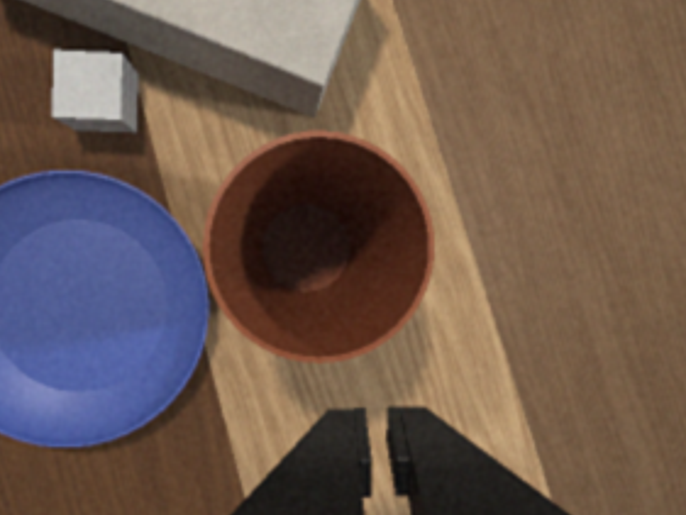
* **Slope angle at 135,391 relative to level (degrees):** 28
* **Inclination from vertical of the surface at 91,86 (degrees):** 90
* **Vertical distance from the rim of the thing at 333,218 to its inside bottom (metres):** 0.119
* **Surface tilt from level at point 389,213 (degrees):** 83
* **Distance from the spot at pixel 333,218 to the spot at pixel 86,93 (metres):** 0.140
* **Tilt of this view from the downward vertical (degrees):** 6
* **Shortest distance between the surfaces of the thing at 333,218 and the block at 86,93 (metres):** 0.080
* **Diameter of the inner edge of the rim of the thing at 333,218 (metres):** 0.078
